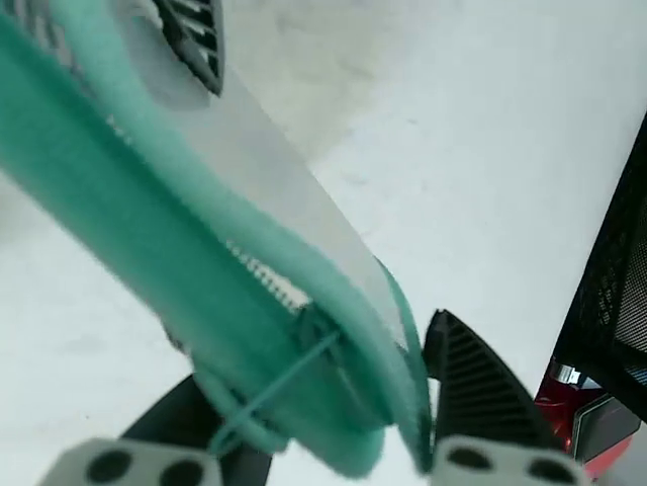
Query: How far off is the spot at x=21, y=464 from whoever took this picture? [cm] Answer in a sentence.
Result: Measured from the camera, the spot at x=21, y=464 is 27.4 centimetres away.
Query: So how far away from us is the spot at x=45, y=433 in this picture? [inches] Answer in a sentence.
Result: The camera is separated from the spot at x=45, y=433 by 10.8 inches.
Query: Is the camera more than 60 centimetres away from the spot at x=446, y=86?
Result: no
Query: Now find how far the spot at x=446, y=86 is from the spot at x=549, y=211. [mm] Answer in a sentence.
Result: Measured in 3D, the distance from the spot at x=549, y=211 to the spot at x=446, y=86 is 170 millimetres.
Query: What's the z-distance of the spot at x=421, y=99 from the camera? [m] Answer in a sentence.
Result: The spot at x=421, y=99 sits 0.314 metres from the camera.
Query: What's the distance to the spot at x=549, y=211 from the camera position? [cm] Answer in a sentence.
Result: Measured from the camera, the spot at x=549, y=211 is 41.4 centimetres away.
